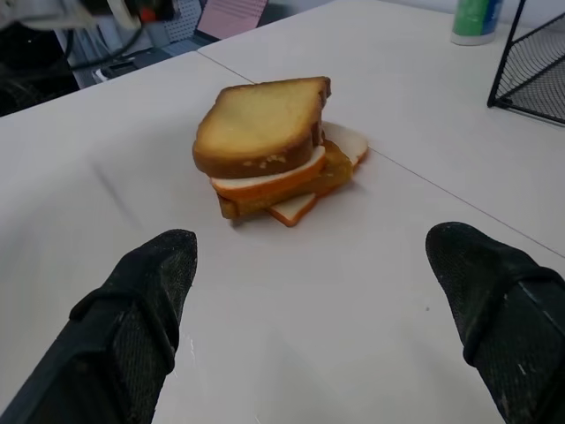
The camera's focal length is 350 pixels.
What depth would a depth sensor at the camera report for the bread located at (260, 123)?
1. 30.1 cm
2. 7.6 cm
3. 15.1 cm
1.
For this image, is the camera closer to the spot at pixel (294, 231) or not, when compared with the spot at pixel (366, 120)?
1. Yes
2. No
1.
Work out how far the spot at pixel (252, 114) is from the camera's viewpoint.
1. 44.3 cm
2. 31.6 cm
2.
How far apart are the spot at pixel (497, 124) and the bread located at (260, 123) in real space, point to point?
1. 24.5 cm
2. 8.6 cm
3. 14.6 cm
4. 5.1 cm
1.
